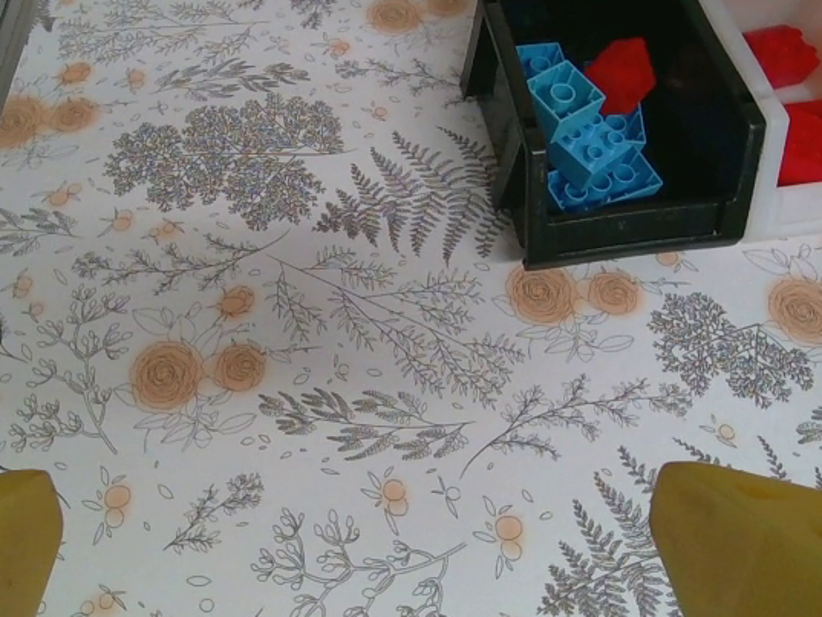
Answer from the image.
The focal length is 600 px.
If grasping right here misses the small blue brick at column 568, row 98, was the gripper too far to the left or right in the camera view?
Left.
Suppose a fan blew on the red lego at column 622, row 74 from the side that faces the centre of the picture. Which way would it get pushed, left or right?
Right.
